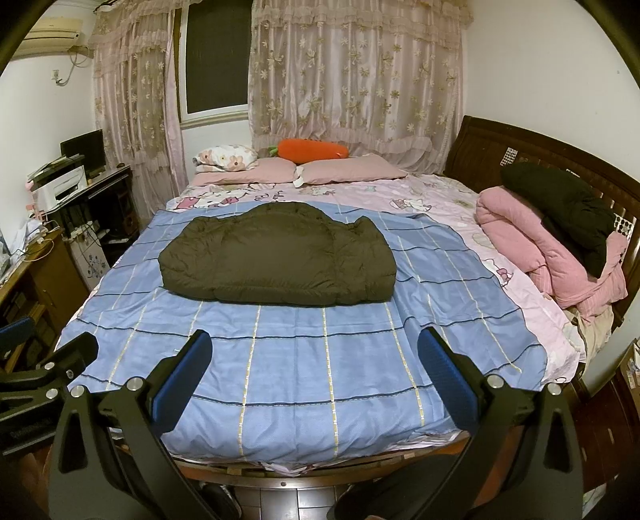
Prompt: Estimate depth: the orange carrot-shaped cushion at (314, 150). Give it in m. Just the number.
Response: 1.57

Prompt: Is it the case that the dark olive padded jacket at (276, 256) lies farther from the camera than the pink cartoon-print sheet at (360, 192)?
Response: no

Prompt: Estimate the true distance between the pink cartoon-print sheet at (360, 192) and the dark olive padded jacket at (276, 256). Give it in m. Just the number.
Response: 0.85

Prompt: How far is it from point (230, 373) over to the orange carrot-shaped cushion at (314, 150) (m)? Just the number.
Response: 1.52

